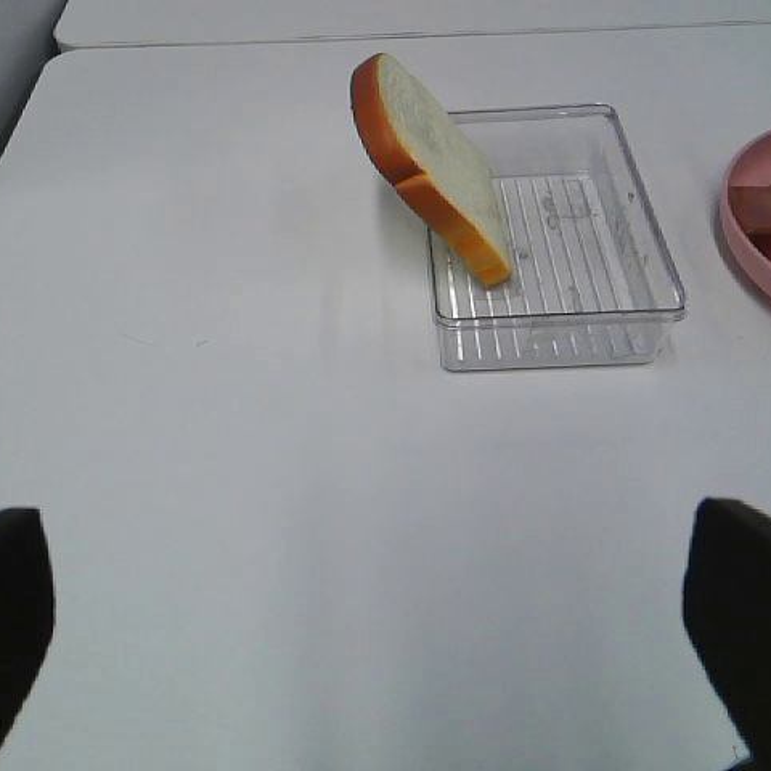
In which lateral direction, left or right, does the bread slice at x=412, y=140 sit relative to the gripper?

right

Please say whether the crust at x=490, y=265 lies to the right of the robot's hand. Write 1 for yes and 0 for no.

1

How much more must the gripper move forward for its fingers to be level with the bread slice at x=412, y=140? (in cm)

34.5 cm

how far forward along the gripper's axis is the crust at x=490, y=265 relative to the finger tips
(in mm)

361 mm

